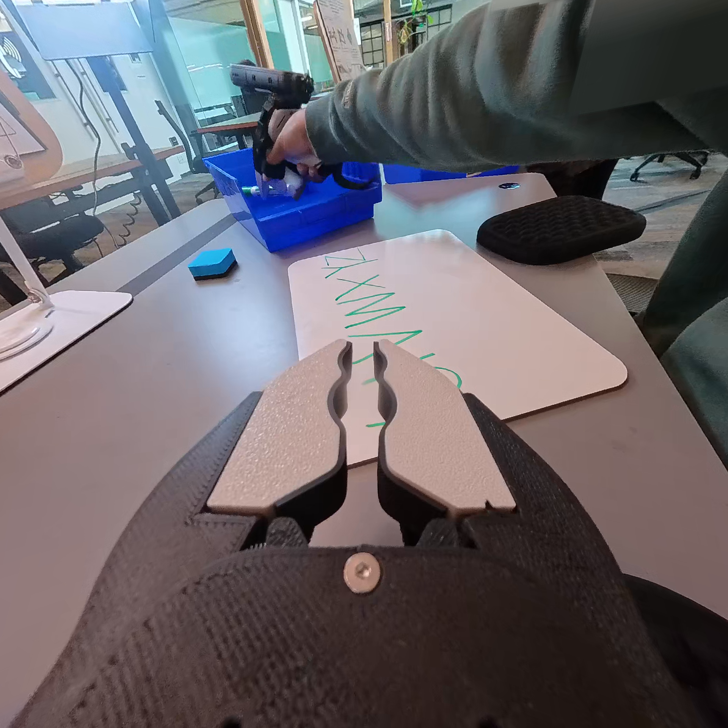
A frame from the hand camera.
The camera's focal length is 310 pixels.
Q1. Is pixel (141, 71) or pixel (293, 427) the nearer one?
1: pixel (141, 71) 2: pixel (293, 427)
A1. 2

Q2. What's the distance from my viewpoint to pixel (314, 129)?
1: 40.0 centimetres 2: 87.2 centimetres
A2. 1

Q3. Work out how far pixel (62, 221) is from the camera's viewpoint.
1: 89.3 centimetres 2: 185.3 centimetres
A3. 2

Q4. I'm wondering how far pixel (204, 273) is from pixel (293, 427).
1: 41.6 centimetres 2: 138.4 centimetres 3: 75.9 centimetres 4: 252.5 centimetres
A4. 1

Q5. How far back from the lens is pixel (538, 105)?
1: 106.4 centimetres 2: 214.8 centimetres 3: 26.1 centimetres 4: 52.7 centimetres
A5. 3

